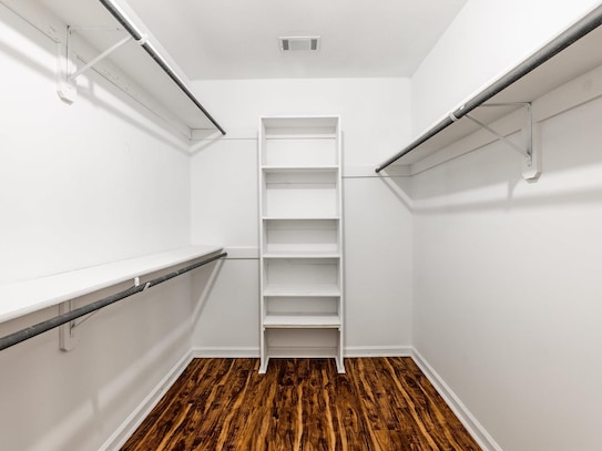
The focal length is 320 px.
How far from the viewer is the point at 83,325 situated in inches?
54.2

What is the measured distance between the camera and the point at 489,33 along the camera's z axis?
1.55 meters

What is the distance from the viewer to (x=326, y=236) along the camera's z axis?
8.87 ft

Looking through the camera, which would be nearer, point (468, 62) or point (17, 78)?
point (17, 78)

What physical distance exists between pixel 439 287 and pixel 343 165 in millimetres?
1218

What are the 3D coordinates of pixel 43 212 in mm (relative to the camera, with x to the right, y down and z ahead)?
(-954, -50, 1189)

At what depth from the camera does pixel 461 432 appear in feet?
5.65

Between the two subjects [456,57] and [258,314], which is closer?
[456,57]

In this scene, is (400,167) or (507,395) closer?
(507,395)

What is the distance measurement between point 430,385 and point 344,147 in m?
1.90

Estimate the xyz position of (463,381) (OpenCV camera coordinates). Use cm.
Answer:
(92, 88, 182)

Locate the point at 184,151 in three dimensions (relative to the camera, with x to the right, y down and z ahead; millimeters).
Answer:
(-941, -602, 2583)

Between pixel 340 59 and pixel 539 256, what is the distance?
188 centimetres

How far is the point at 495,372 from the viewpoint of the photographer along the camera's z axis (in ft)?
5.00

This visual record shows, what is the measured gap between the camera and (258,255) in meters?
2.70

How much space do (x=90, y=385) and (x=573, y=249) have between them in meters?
1.99

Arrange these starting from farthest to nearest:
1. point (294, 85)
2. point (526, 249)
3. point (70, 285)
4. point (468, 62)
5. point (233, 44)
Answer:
1. point (294, 85)
2. point (233, 44)
3. point (468, 62)
4. point (526, 249)
5. point (70, 285)

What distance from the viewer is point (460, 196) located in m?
1.87

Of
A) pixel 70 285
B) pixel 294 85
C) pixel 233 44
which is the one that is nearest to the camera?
pixel 70 285

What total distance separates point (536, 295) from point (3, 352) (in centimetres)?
188

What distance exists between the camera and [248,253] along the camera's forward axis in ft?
8.89

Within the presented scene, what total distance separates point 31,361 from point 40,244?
412 millimetres

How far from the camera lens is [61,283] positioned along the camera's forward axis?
3.49ft
